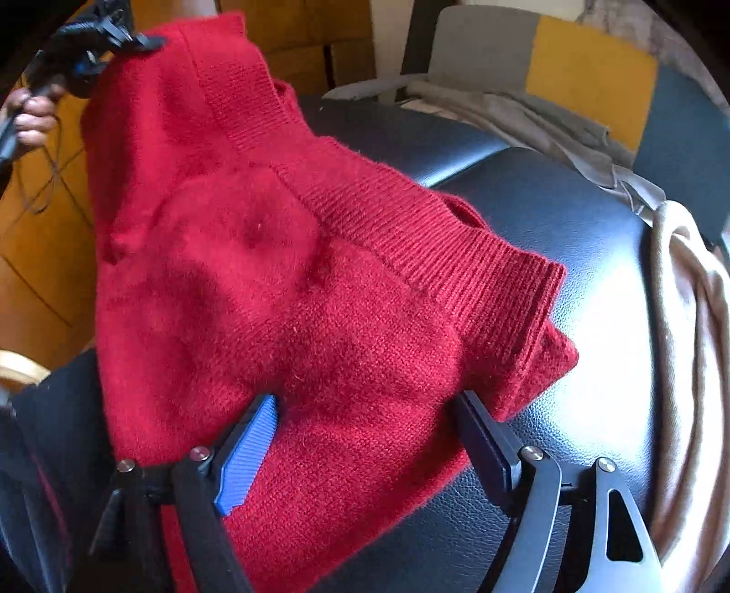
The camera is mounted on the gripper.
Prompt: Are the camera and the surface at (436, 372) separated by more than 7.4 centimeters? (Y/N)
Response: Y.

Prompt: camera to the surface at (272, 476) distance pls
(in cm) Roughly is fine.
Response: 9

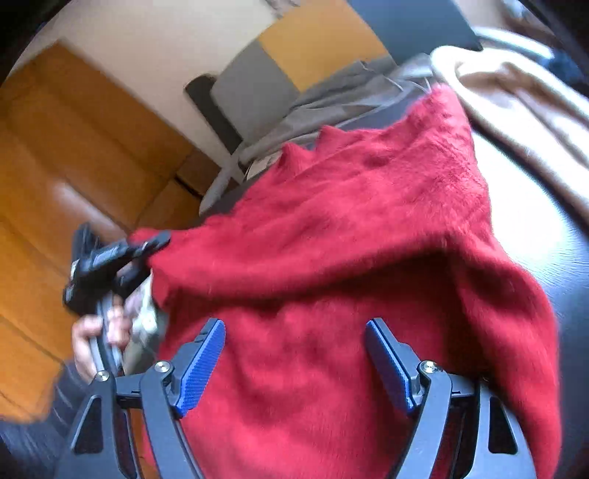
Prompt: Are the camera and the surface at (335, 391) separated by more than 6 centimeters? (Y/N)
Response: Y.

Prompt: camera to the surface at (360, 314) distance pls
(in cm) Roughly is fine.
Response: 12

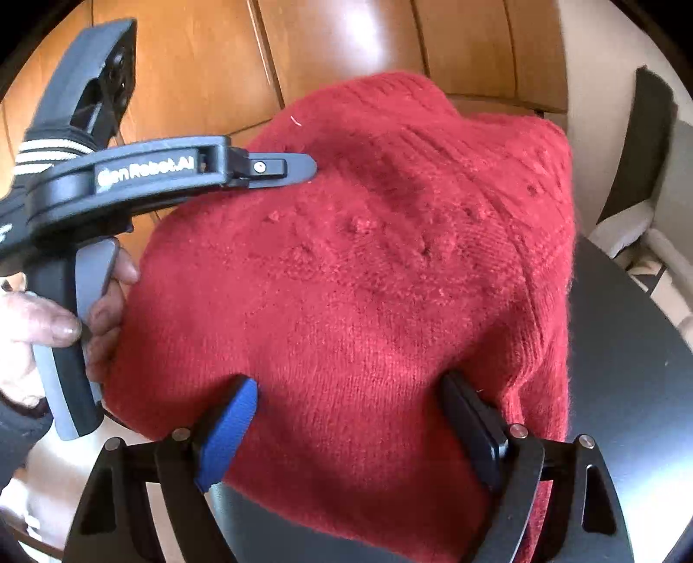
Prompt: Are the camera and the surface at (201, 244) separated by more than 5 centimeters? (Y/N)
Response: Y.

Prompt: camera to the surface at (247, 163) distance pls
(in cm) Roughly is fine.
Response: 10

